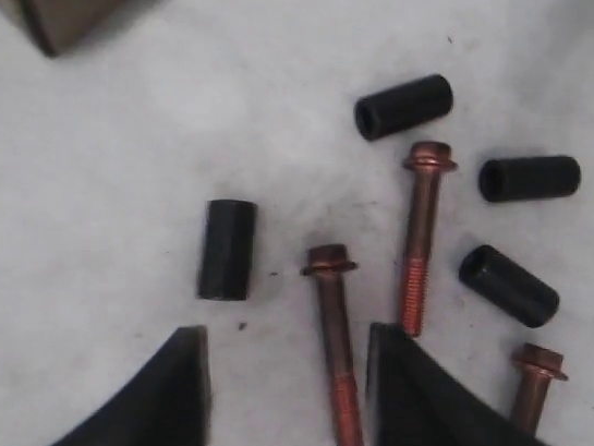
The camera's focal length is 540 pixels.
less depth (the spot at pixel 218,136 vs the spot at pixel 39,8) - The spot at pixel 39,8.
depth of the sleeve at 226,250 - 0.186 meters.
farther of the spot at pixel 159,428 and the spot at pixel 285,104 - The spot at pixel 285,104.
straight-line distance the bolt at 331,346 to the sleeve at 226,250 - 0.052 meters.
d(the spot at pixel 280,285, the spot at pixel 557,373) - 0.108 meters.
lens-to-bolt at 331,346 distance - 0.195 meters.
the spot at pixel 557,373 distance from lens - 0.206 meters.
